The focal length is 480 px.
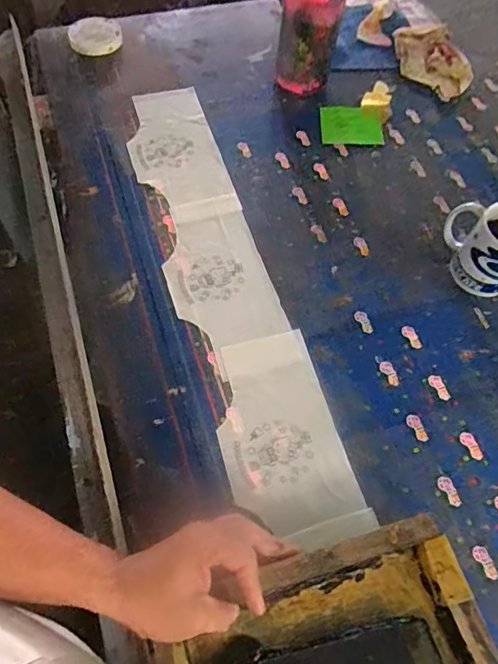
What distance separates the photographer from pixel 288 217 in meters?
0.725

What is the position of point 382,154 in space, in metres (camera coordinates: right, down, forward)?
(0.219, -0.292, 0.814)

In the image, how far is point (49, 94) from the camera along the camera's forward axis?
84.5 centimetres

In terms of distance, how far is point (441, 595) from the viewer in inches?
17.39

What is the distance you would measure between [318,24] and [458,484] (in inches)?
27.67

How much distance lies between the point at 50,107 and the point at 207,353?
1.793 ft

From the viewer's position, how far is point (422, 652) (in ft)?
1.486

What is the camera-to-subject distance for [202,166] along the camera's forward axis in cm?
76.5

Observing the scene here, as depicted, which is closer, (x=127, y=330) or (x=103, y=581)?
(x=103, y=581)

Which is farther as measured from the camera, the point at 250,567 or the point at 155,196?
the point at 155,196

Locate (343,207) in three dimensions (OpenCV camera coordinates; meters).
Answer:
(0.144, -0.189, 0.748)

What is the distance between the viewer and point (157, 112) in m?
0.818

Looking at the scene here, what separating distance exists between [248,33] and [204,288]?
615 millimetres

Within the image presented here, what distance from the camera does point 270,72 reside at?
901mm

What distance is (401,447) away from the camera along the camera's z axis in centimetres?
56.4

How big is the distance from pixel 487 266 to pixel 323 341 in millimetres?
232

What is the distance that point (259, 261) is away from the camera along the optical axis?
681 millimetres

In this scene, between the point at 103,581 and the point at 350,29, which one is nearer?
the point at 103,581

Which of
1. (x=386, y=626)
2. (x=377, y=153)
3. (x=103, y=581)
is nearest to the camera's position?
(x=103, y=581)

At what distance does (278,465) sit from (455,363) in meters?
0.267

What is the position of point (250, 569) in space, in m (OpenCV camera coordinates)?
(0.001, 0.206, 0.413)

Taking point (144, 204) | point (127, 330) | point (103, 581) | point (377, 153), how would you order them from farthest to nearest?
point (377, 153)
point (144, 204)
point (127, 330)
point (103, 581)

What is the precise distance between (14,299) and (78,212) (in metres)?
1.034
